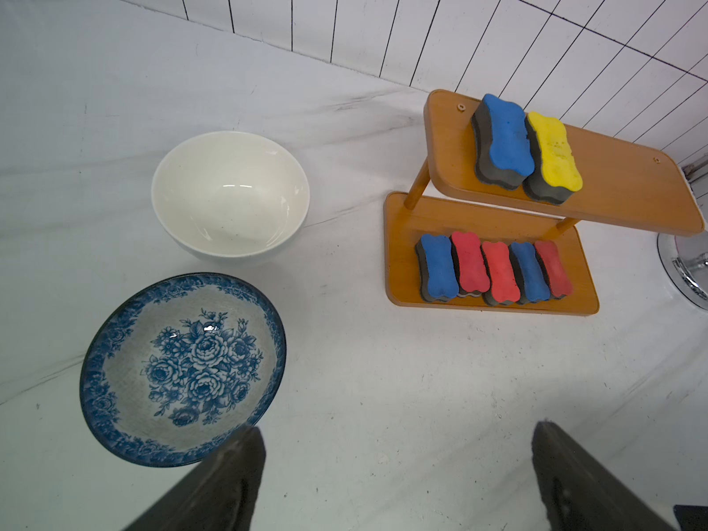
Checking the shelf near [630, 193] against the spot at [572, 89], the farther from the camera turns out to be the spot at [572, 89].
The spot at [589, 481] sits 0.06 m from the camera.
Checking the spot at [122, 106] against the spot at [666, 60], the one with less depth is the spot at [122, 106].
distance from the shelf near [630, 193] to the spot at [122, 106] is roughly 0.51 m
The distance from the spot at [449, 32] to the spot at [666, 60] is 0.35 m.
